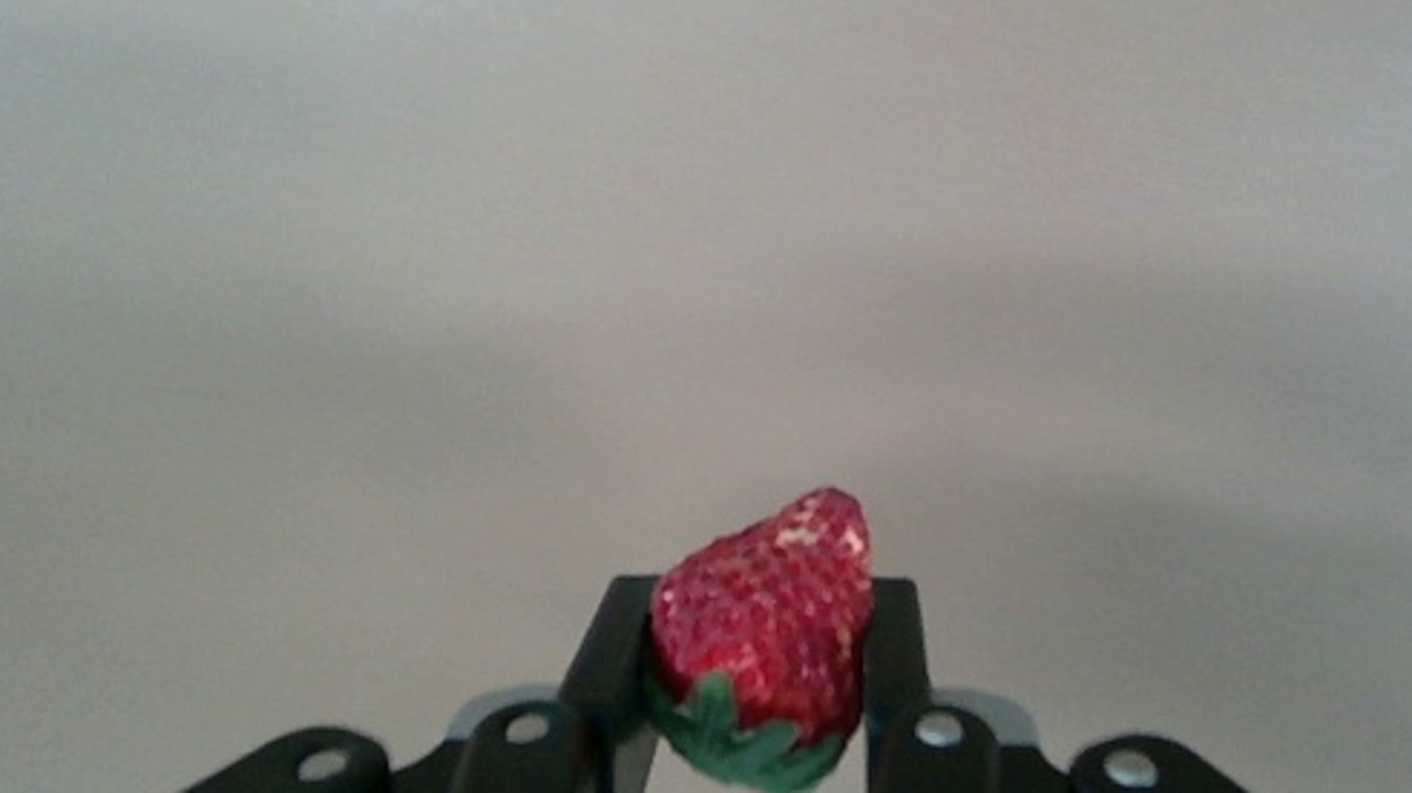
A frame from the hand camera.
For my lab report, what is the width of the strawberry?
1: 0.027 m
2: 0.012 m
1
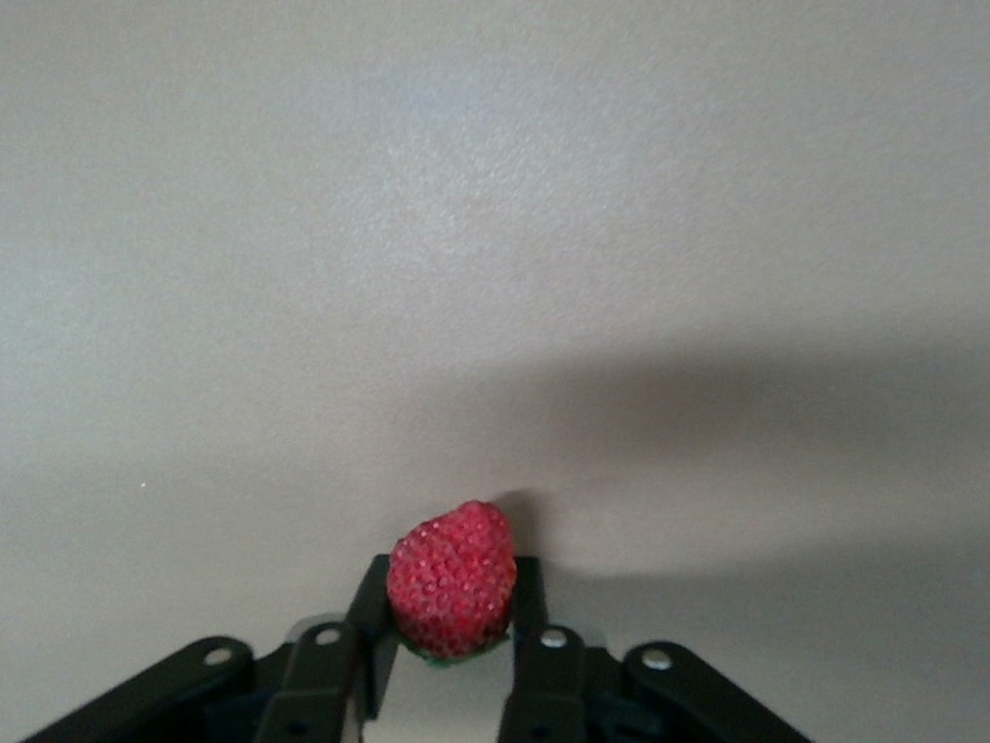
For my lab report, what is the width of the red strawberry?
1: 0.029 m
2: 0.015 m
3: 0.059 m
4: 0.118 m
1
